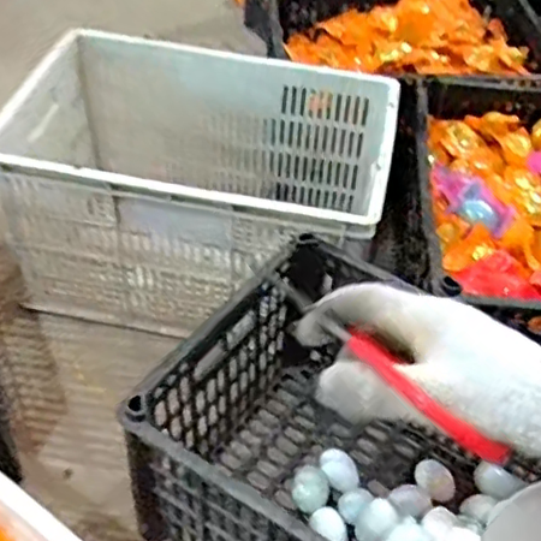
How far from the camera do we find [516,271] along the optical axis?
0.84 m

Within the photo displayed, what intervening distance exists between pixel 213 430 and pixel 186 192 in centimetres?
27.6

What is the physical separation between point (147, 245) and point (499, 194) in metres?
0.45

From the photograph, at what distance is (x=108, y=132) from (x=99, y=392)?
0.42 metres

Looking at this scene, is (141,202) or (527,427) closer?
(527,427)

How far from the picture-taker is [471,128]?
1036 millimetres

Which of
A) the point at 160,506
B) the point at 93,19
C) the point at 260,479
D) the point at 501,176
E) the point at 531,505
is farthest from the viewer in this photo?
the point at 93,19

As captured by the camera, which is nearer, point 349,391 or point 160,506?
point 349,391

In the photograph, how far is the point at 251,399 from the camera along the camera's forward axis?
88.1 centimetres

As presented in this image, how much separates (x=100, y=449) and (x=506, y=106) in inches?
29.33

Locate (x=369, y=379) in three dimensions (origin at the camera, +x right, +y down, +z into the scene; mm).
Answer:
(49, 53, 353)

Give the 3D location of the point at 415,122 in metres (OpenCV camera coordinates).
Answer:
(0.211, -0.216, 1.065)

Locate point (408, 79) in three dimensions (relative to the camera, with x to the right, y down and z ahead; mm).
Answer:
(199, -274, 1056)

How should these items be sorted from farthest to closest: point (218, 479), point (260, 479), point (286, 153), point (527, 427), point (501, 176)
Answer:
point (286, 153) > point (501, 176) > point (260, 479) > point (218, 479) > point (527, 427)

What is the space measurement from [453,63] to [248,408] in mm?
635

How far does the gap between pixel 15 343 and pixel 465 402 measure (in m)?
0.78

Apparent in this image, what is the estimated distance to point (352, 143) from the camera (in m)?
1.07

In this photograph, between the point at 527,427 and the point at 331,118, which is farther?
the point at 331,118

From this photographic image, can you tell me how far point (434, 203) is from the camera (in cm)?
91.1

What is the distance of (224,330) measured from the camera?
0.75 m

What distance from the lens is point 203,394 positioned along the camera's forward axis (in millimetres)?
758

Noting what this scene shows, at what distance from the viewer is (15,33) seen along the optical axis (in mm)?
1702

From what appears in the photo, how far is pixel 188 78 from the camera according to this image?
107.5cm
